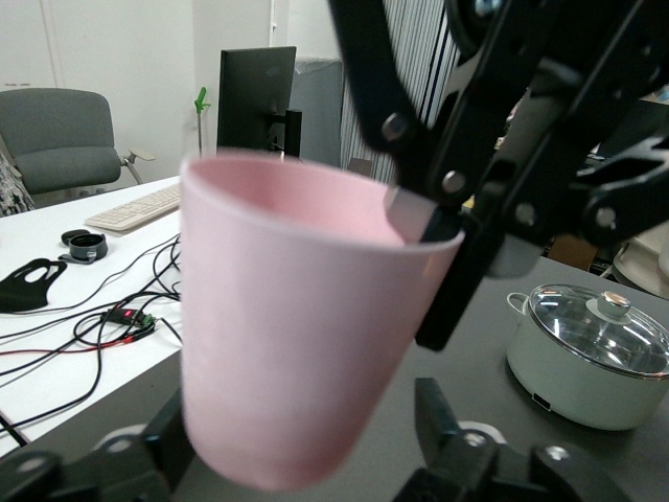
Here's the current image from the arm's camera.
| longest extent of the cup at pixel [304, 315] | 9.6 centimetres |
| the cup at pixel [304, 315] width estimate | 5.7 centimetres |
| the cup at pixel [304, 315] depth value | 8.3 centimetres |
